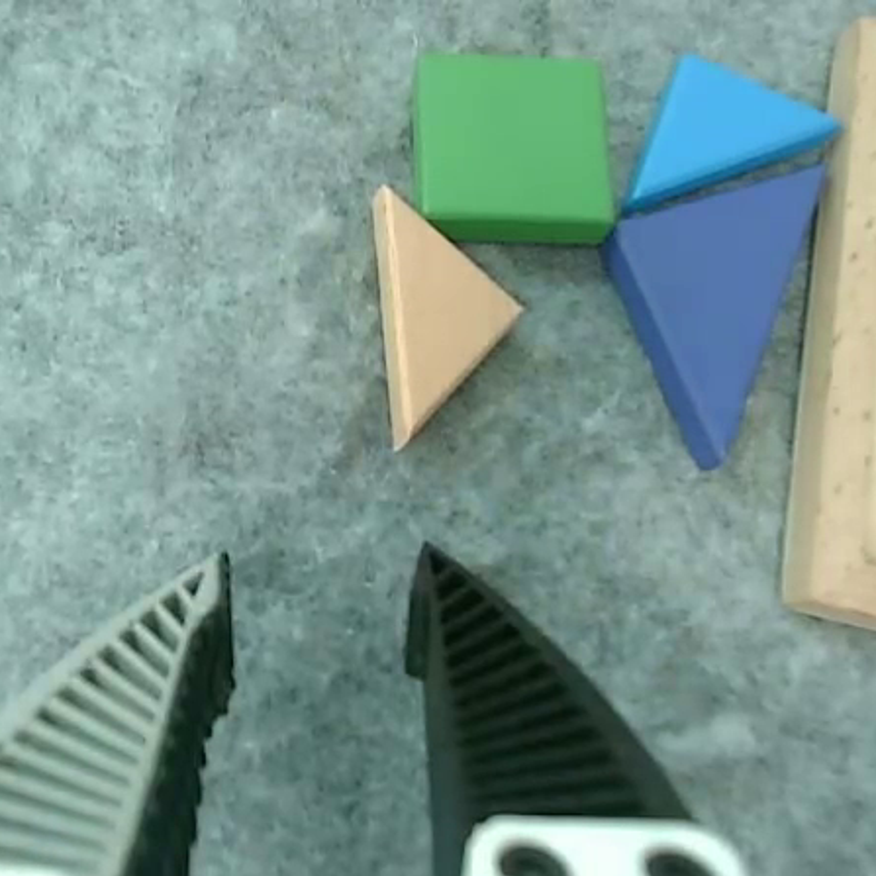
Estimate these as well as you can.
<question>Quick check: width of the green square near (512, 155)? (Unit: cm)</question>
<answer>3.5 cm</answer>
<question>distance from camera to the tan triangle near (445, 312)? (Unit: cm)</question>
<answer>15.3 cm</answer>
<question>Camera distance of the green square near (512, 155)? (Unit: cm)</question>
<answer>16.1 cm</answer>
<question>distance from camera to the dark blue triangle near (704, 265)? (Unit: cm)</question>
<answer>16.2 cm</answer>
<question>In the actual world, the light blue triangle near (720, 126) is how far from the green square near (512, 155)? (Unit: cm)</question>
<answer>4.2 cm</answer>
